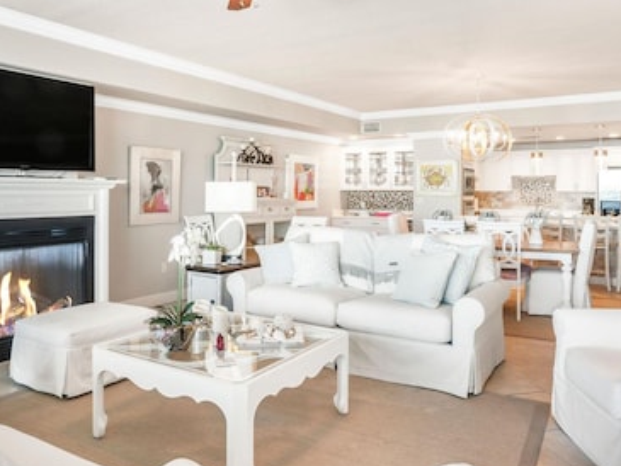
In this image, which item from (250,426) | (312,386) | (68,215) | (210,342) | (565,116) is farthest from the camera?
(565,116)

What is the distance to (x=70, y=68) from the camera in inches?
165

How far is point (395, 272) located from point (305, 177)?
4.29 metres

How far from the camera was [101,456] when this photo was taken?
8.61ft

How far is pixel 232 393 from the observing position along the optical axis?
7.66 feet

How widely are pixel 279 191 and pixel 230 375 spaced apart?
17.9ft

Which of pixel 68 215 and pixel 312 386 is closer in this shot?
pixel 312 386

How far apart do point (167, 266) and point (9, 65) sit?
2.74 meters

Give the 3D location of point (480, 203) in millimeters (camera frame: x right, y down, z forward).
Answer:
(3378, -608, 10728)

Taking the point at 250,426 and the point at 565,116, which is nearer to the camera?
the point at 250,426

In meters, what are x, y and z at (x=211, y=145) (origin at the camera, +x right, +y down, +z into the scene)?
(-1.19, -1.06, 6.46)

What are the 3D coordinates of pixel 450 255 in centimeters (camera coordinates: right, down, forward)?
(95, 15, 372)

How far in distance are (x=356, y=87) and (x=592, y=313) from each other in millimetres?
4085

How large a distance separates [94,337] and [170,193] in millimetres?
2825

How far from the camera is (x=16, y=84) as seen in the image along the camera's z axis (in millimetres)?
3934

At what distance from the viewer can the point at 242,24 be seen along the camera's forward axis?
399 centimetres

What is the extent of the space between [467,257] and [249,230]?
4038mm

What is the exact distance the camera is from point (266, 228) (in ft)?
24.2

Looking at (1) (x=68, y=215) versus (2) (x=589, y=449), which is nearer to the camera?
(2) (x=589, y=449)

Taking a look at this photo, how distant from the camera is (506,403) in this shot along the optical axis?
3.31 m

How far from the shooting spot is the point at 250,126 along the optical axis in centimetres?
701

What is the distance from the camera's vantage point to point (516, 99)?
263 inches

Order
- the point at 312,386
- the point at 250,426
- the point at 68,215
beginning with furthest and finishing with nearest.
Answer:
1. the point at 68,215
2. the point at 312,386
3. the point at 250,426
